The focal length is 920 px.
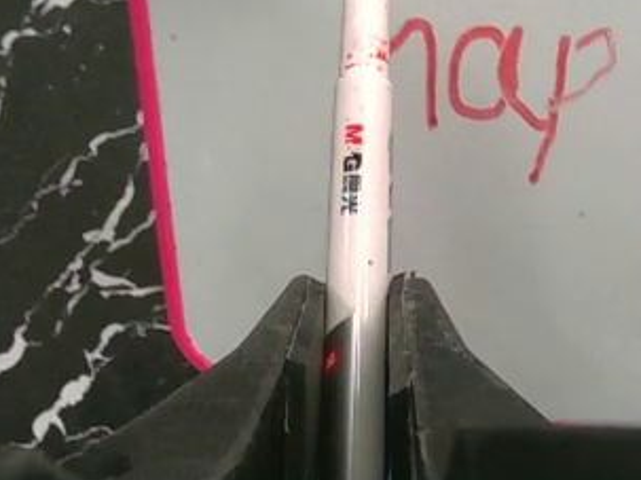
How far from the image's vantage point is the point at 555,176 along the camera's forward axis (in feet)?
0.842

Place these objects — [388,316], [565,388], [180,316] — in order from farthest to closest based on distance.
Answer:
[180,316]
[565,388]
[388,316]

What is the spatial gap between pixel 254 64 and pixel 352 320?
0.148 m

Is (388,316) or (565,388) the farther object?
(565,388)

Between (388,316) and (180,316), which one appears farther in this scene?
(180,316)

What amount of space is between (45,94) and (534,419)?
1.261ft

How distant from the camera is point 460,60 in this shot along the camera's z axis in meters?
0.248

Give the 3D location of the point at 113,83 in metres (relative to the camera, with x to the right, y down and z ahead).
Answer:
(-0.093, -0.072, 0.426)

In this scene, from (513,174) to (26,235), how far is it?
0.230m

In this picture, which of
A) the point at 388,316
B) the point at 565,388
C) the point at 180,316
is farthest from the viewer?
the point at 180,316

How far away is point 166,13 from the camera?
0.878ft

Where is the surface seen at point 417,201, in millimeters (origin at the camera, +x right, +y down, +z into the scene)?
(30, -12, 274)

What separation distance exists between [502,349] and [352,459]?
179 millimetres

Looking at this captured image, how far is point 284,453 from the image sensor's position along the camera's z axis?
0.096 metres

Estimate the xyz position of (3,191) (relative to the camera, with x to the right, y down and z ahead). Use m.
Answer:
(-0.137, -0.022, 0.414)

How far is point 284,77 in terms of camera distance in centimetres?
26.6

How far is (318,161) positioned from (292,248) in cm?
3.3

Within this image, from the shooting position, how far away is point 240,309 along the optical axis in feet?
1.034

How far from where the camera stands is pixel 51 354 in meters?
0.378

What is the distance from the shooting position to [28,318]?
1.270 feet

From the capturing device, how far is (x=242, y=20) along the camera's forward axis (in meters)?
0.261

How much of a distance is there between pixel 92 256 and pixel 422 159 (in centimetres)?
17.9
